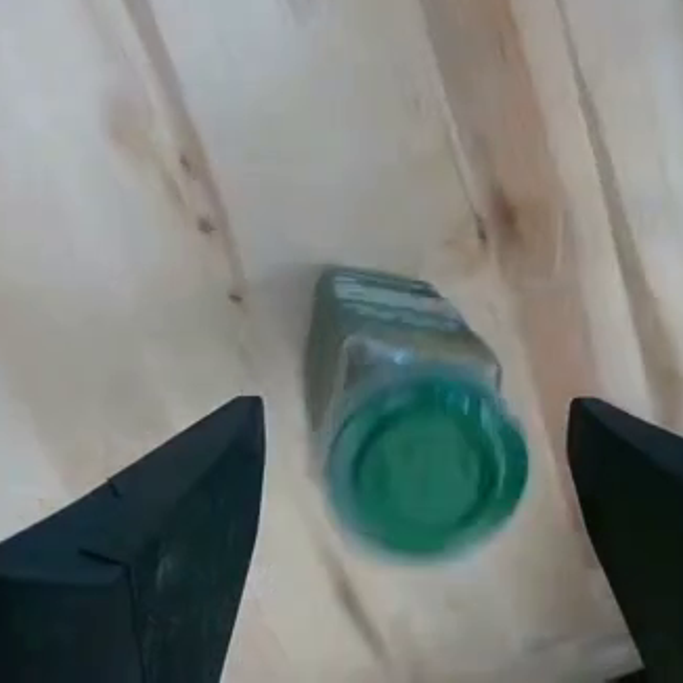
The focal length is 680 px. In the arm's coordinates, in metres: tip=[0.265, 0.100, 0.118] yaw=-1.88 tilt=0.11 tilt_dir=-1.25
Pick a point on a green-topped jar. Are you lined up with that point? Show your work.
Green-topped jar: pixel (420, 443)
Spot straight below the gripper: (352, 251)
Gap right in the picture ≈ 0.004 m
Gap up in the picture ≈ -0.016 m
Picture right, in the arm's axes = (cos(yaw), sin(yaw)) = (cos(-1.88), sin(-1.88)) = (-0.304, -0.953)
Picture up, in the arm's axes = (-sin(yaw), cos(yaw)) = (0.953, -0.304)
Move = gap right × picture right + gap up × picture up = 0.004 × (-0.304, -0.953) + (-0.016) × (0.953, -0.304) = (-0.016, 0.001) m
New position = tip + move = (0.265, 0.100) + (-0.016, 0.001) = (0.249, 0.101) m
Distance to move = √((-0.016)² + 0.001²) = 0.016 m
Lined up (within 0.02 m)? 0.016 < 0.02, so yes
